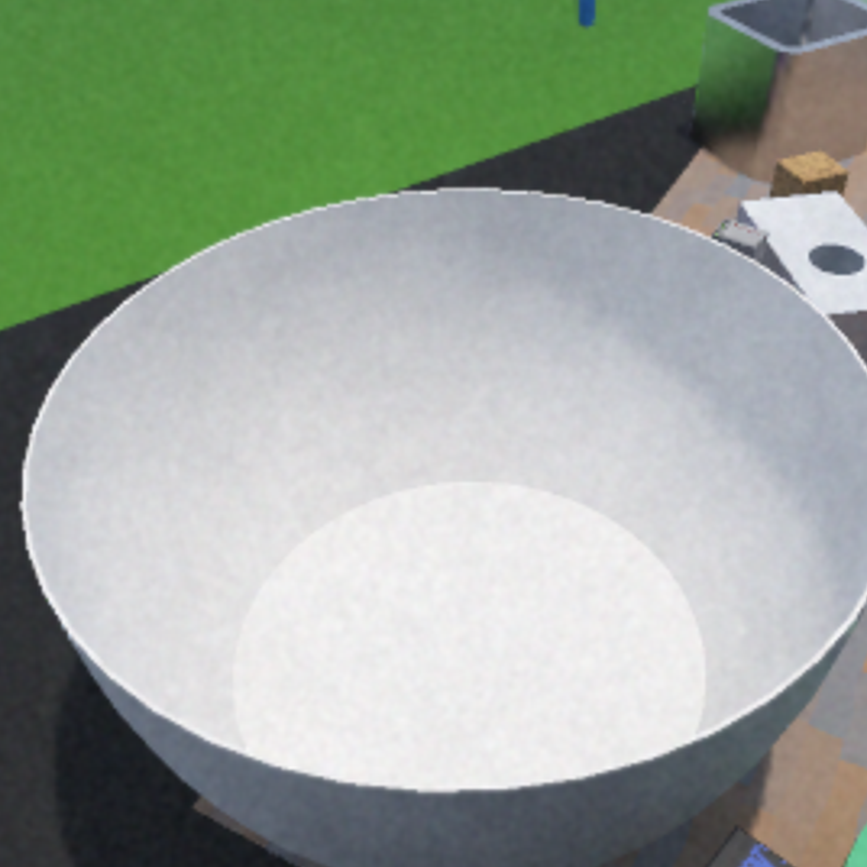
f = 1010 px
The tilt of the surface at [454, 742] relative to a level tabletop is 0°.
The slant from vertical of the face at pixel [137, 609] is 18°.
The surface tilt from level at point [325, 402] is 70°.
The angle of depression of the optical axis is 42°.
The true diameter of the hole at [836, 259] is 0.02 meters.
